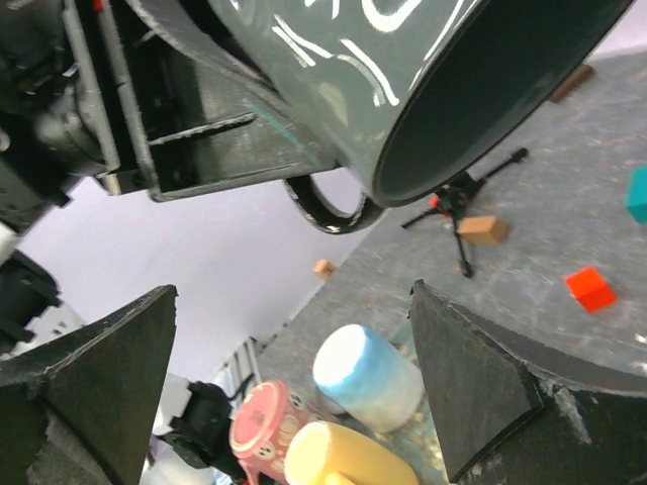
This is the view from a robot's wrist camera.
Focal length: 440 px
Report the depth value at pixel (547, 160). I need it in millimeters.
580mm

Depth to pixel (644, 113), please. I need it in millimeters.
511mm

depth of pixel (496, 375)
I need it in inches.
3.4in

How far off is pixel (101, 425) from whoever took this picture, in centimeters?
8.8cm

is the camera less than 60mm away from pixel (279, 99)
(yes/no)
No

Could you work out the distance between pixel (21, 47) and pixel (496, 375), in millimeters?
247mm

